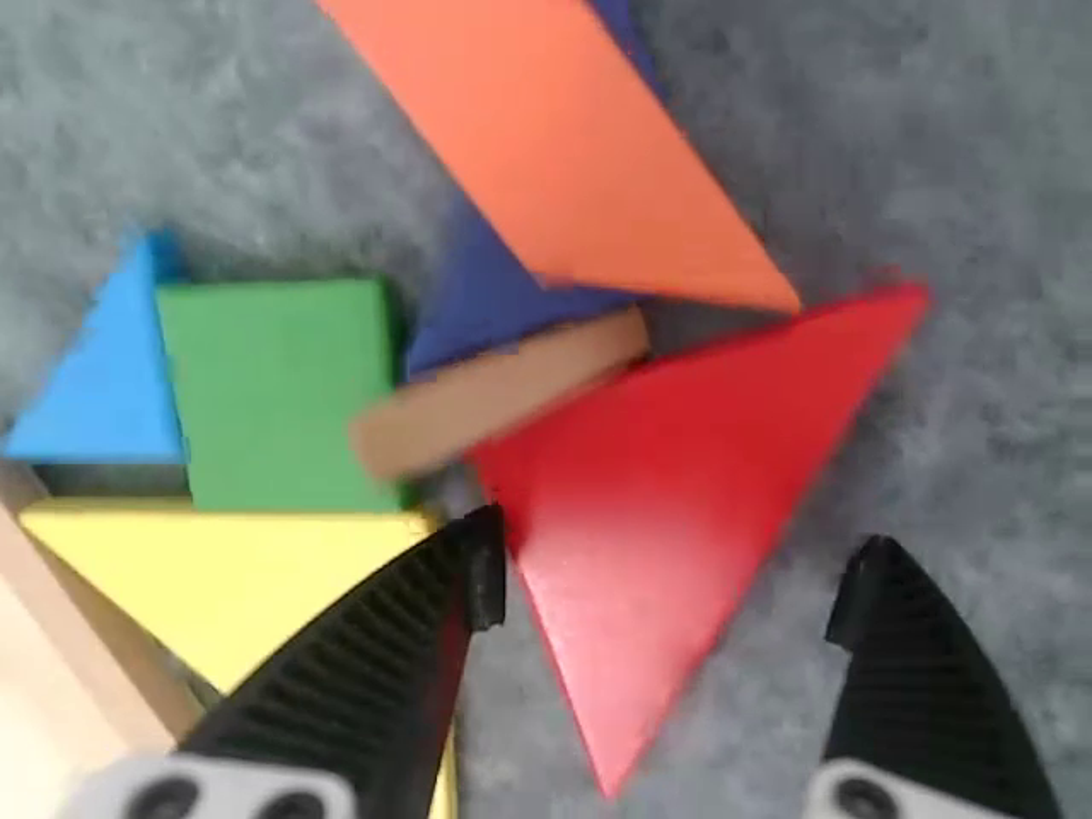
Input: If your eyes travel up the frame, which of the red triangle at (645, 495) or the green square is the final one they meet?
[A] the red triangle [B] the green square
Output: B
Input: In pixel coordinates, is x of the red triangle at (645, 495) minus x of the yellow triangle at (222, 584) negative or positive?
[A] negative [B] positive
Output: B
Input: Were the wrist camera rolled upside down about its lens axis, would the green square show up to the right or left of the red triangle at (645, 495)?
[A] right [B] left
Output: A
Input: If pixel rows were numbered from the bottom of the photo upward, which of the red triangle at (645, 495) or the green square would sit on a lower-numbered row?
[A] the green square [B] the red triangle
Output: B
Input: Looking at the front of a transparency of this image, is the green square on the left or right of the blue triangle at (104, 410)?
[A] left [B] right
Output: B
